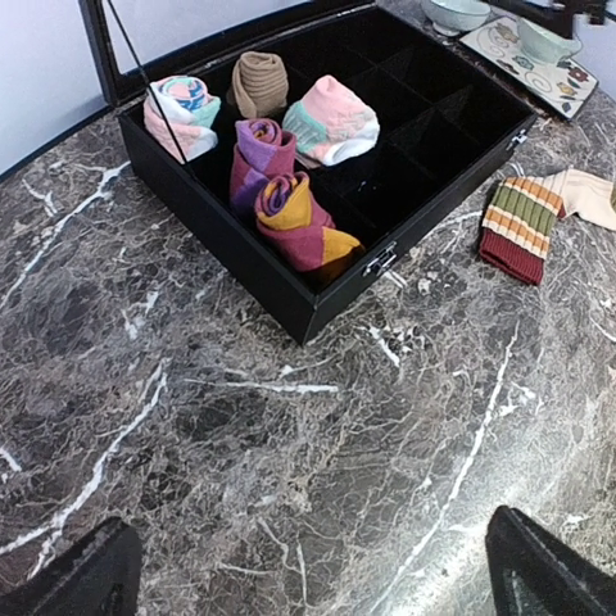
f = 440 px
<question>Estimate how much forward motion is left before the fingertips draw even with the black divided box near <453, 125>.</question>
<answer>Approximately 37.1 centimeters</answer>
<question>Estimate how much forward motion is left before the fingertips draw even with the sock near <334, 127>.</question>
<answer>Approximately 29.6 centimeters</answer>
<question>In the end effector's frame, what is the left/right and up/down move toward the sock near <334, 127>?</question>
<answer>1.9 centimeters to the right and 8.5 centimeters up</answer>
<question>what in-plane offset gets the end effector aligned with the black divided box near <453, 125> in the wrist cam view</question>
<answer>14.2 centimeters to the right and 9.4 centimeters up</answer>
